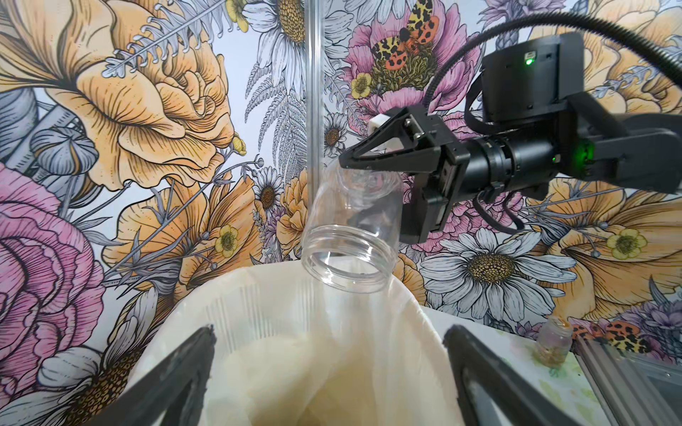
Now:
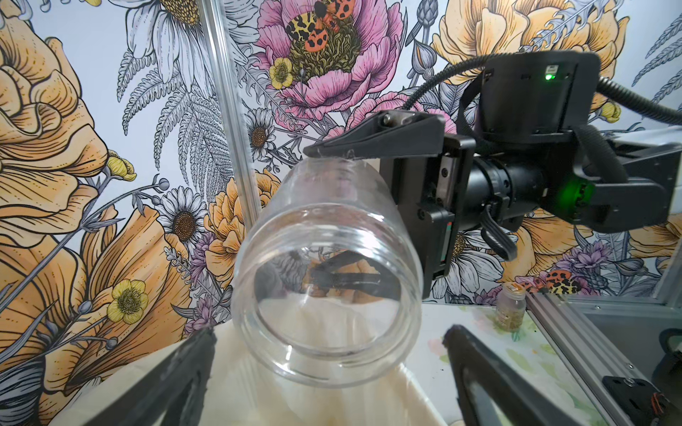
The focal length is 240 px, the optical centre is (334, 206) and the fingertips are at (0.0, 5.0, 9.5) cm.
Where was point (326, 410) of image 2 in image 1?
[358, 344]
